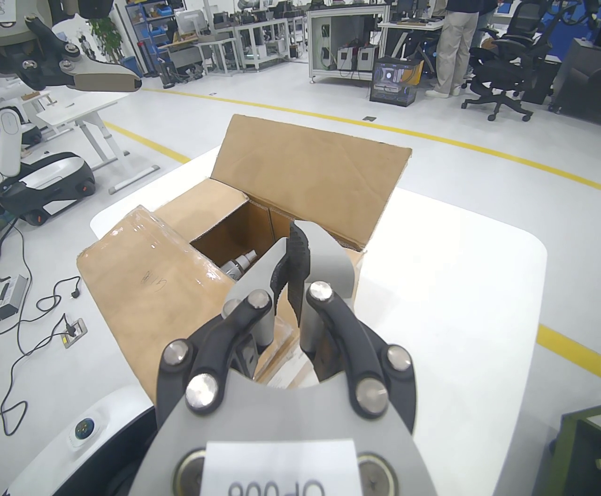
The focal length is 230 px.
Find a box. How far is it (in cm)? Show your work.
Location: (155, 281)
Opposite edges: (100, 311), (390, 145)
Size in pixels = sqrt((390 - 100)^2 + (311 - 145)^2) = 334 px
Physical size ≈ 37.1 cm
Depth = focal length * physical size / size in pixels = 230 * 37.1 / 334 = 25.5 cm
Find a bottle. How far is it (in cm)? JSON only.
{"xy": [235, 267], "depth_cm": 41.3}
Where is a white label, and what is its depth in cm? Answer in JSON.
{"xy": [307, 467], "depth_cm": 4.4}
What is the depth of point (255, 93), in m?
3.35
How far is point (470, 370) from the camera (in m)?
0.29
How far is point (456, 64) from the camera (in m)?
2.28
